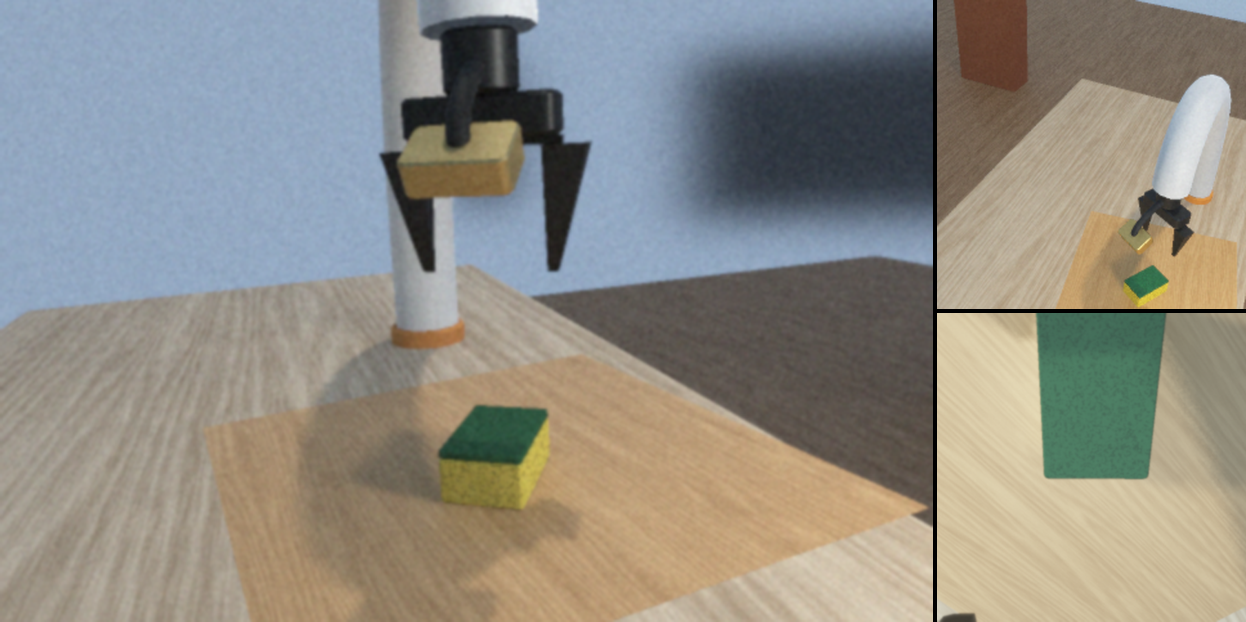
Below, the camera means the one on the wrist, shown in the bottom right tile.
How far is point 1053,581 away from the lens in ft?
0.963

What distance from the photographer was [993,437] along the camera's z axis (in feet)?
0.761

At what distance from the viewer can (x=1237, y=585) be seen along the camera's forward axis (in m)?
0.301

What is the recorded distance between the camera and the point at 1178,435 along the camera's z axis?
236 mm

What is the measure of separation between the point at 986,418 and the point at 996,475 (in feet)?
0.132

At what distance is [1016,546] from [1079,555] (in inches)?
1.85

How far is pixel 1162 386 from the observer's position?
22.0 centimetres

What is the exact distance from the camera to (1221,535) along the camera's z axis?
0.905ft

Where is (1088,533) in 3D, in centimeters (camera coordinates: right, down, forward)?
(-0.2, 4.7, 27.1)

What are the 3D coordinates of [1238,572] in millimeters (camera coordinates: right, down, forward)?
(114, 81, 294)

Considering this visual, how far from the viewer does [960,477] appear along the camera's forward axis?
0.805ft

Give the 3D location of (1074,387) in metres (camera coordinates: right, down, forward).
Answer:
(-0.008, -0.038, 0.179)

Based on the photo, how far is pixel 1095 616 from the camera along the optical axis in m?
0.315

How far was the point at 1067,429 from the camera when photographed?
18.9 cm
